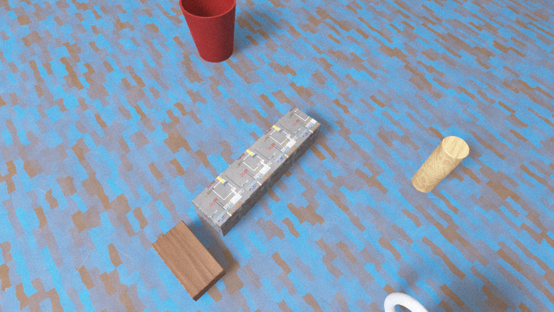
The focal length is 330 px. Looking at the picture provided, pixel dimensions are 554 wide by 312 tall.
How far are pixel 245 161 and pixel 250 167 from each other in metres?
0.010

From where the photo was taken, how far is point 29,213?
1.297 feet

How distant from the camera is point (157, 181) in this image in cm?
42.3

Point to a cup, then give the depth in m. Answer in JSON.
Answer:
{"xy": [211, 29], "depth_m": 0.473}

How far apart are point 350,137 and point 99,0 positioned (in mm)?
537

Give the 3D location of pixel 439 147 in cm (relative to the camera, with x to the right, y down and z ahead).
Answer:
(18.3, -0.9, 36.4)

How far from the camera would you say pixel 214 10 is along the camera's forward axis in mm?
526

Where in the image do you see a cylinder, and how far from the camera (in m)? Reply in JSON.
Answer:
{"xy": [440, 163], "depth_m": 0.370}

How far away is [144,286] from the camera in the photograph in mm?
357

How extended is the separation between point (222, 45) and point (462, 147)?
14.38 inches

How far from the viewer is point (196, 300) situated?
348 mm

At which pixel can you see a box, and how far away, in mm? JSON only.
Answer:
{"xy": [256, 171], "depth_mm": 393}

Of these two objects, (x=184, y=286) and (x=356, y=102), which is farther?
(x=356, y=102)

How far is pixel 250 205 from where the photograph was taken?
1.308 feet

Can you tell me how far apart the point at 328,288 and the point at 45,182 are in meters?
0.377

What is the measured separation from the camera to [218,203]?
1.211 ft

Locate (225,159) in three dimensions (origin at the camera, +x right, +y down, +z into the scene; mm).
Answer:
(-70, 5, 443)

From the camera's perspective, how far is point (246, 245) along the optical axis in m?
0.383

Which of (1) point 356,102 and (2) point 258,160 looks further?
(1) point 356,102

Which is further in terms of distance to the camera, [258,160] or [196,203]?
[258,160]

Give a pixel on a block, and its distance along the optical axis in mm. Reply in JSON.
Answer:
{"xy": [188, 260], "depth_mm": 351}
